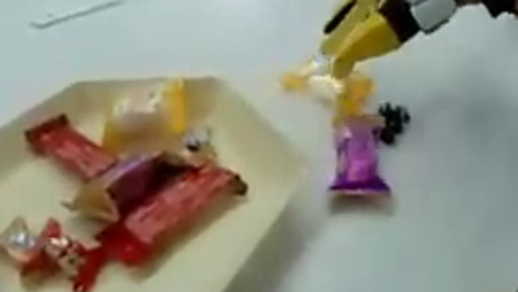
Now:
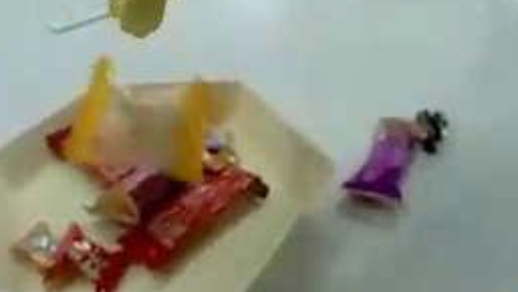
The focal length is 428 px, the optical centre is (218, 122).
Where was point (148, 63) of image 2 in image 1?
[127, 58]
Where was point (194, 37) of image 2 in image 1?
[175, 34]
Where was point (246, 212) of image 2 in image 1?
[225, 209]
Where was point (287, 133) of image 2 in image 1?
[267, 131]
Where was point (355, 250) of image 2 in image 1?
[336, 248]
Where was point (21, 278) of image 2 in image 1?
out of view
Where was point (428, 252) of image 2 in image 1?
[408, 252]
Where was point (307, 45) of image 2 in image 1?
[288, 44]
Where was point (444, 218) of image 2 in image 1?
[424, 218]
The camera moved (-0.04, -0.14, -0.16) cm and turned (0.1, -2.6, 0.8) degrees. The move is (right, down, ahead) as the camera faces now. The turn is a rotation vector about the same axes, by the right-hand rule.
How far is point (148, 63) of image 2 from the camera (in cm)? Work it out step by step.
Same point in image 1: (127, 58)
Lens distortion: small
With the camera's turn undone = (127, 58) rotated by (-0.1, 2.6, -0.8) degrees = (146, 60)
Disparity in y = 60 - 63 = -3 px, too small to triangulate
Estimated depth ≈ 43.4 cm
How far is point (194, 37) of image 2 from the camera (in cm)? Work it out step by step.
Same point in image 1: (175, 34)
Lens distortion: small
With the camera's turn undone = (175, 34) rotated by (-0.1, 2.6, -0.8) degrees = (193, 36)
Disparity in x = 193 - 194 = -1 px, too small to triangulate
Estimated depth ≈ 48.1 cm
